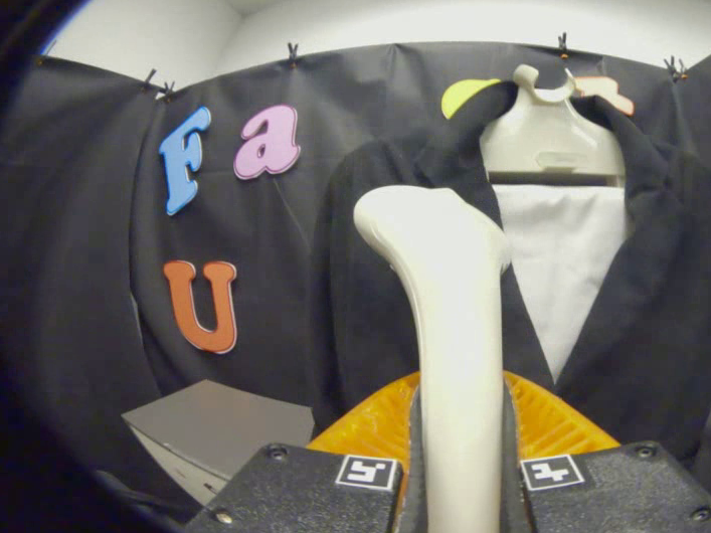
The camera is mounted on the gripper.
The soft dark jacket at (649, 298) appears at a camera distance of 16.6 cm.
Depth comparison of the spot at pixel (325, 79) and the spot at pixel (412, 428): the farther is the spot at pixel (325, 79).
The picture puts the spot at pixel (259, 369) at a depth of 81.8 cm.
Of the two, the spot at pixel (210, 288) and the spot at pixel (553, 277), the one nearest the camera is the spot at pixel (553, 277).
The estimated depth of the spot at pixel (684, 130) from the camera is 46.0 cm.
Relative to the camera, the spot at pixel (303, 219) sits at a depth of 76.0 cm.
